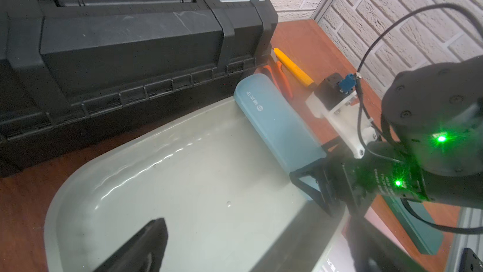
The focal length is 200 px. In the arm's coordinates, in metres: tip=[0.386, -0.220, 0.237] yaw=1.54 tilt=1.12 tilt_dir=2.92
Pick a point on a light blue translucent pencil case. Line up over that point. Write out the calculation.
Light blue translucent pencil case: pixel (274, 121)
Spot straight below the gripper: (200, 247)
Error right in the image ≈ 0.082 m
Error up in the image ≈ 0.163 m
Image right, in the arm's axes = (cos(yaw), sin(yaw)) = (cos(1.54), sin(1.54)) = (0.031, 1.000)
Image up, in the arm's axes = (-sin(yaw), cos(yaw)) = (-1.000, 0.031)
Move = error right × image right + error up × image up = 0.082 × (0.031, 1.000) + 0.163 × (-1.000, 0.031) = (-0.160, 0.087) m
New position = tip + move = (0.386, -0.220) + (-0.160, 0.087) = (0.226, -0.133) m
Length of the move = √((-0.160)² + 0.087²) = 0.182 m
Lined up before the move (within 0.02 m)? 0.182 ≥ 0.02, so no
